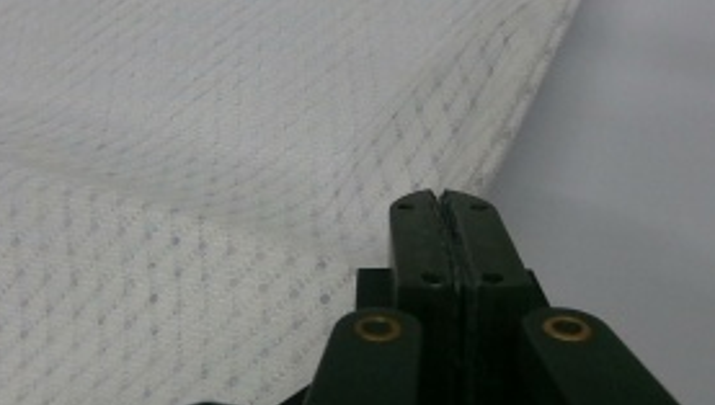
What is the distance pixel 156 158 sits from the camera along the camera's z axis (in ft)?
0.495

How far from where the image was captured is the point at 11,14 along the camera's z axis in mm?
194

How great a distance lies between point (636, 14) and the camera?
14.7 centimetres

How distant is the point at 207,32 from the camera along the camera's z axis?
6.93 inches

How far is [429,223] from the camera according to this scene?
0.092 m

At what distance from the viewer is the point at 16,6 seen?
195 mm

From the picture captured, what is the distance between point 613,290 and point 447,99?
57 millimetres

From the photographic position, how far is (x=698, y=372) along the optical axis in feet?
0.356

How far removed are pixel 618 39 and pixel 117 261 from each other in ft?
0.440

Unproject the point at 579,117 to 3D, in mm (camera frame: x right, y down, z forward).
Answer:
(55, -21, 135)

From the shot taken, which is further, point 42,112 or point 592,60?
point 42,112

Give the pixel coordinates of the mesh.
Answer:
(163,88)

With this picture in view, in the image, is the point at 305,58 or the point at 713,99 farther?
the point at 305,58

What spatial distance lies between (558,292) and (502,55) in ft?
0.197

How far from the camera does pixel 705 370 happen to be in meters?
0.109

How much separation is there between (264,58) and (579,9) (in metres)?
0.090

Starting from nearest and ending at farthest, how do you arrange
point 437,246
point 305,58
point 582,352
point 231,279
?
point 582,352 < point 437,246 < point 231,279 < point 305,58

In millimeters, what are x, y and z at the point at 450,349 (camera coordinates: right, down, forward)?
(13, 20, 77)
